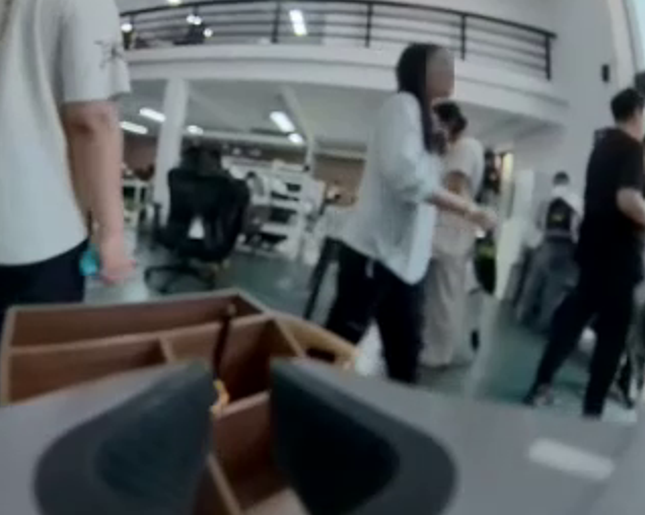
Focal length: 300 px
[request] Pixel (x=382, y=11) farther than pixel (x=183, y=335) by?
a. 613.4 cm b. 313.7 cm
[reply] b
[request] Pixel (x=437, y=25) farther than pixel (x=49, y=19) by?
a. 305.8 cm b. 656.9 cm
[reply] a
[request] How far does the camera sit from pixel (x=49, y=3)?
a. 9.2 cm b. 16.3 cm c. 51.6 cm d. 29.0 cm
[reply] d
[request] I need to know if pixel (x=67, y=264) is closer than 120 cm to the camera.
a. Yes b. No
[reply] a
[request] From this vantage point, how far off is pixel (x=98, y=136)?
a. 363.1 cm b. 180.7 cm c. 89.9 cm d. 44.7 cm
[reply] d
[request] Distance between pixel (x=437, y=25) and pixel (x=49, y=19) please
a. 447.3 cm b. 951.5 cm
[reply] a
